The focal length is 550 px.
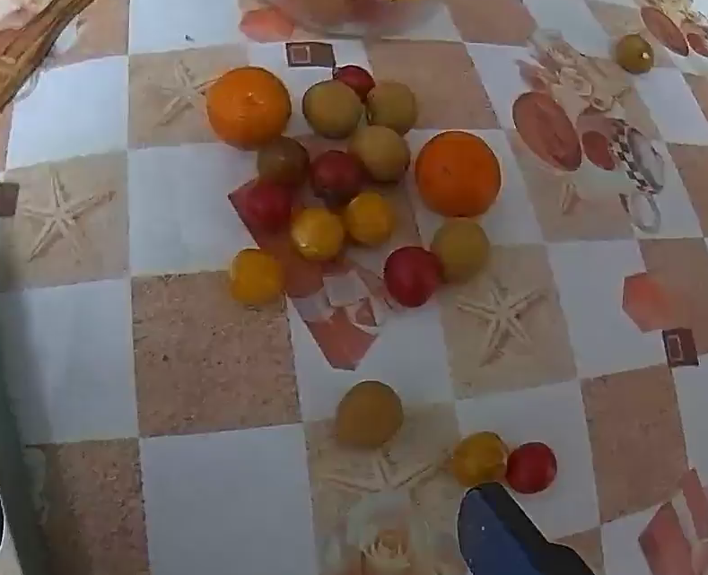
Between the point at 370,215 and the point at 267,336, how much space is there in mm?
65

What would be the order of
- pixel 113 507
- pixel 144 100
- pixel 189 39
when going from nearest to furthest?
pixel 113 507 < pixel 144 100 < pixel 189 39

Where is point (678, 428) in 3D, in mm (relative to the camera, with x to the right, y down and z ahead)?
(169, 65, 241)

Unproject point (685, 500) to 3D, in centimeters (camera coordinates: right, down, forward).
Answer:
(17.3, 9.9, 22.8)

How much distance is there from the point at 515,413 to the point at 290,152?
146 mm

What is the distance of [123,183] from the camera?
0.757ft

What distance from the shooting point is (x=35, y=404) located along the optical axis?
7.38 inches

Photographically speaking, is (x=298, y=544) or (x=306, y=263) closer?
(x=298, y=544)

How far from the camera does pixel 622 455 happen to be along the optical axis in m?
0.229

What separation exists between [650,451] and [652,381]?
34 millimetres

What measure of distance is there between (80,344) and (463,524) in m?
0.163

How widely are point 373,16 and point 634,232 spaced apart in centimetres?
17.7

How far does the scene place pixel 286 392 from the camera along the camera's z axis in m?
0.211

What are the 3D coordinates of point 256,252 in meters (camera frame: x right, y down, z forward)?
(-0.038, -0.014, 0.213)

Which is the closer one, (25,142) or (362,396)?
(362,396)

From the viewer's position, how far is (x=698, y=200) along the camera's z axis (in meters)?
0.300

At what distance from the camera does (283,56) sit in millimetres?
275

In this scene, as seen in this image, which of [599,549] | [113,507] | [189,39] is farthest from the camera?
[189,39]

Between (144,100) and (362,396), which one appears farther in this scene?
(144,100)

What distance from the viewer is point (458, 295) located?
9.48 inches

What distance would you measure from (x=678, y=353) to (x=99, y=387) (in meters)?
0.279

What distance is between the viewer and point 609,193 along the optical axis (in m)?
0.282

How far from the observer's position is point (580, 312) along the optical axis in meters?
0.250
